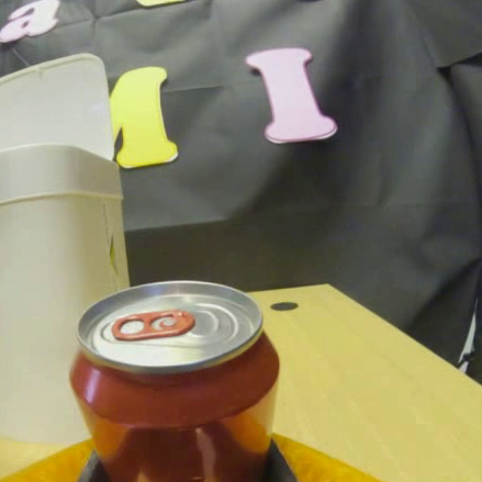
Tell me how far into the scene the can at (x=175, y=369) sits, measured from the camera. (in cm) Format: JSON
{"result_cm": 7.8}
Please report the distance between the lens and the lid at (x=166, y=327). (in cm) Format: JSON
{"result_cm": 9.2}
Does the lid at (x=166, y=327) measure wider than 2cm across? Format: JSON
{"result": true}
